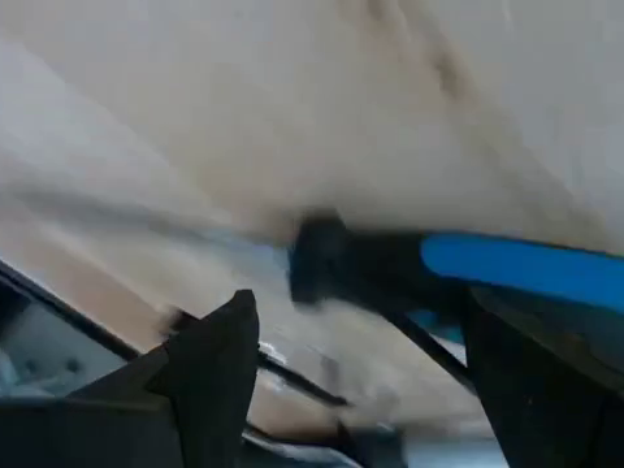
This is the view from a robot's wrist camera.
With the spot at pixel column 546, row 55 as zero, what's the depth of the spot at pixel column 338, row 398? I need it in centimetres. A rough figure will do.
=> 12 cm
depth of the blue-handled screwdriver seen at column 573, row 281
I need it in centimetres. A rough figure will do.
=> 12 cm
does the spot at pixel column 111, row 51 exceed 5 cm in distance from the camera
=> yes
Is the spot at pixel column 91, row 155 in excess of 8 cm from the lens?
=> yes
Is the spot at pixel column 488, row 373 less than 7.1 cm from the camera?
=> no
